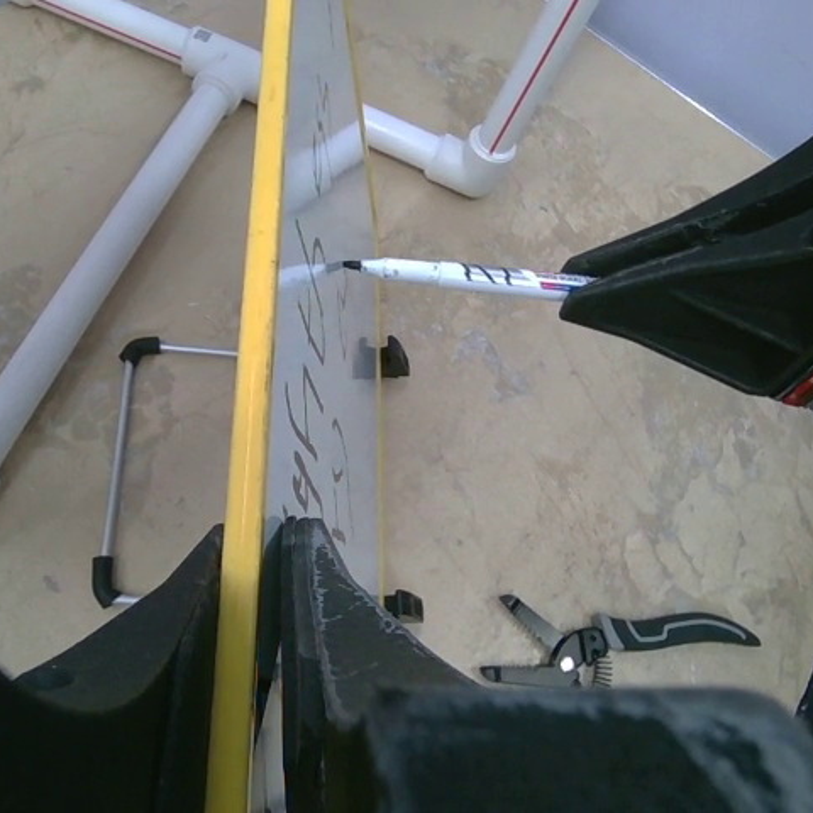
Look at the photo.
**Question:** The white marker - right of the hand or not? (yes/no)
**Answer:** Yes.

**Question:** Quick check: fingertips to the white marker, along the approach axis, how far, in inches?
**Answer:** 5.0 in.

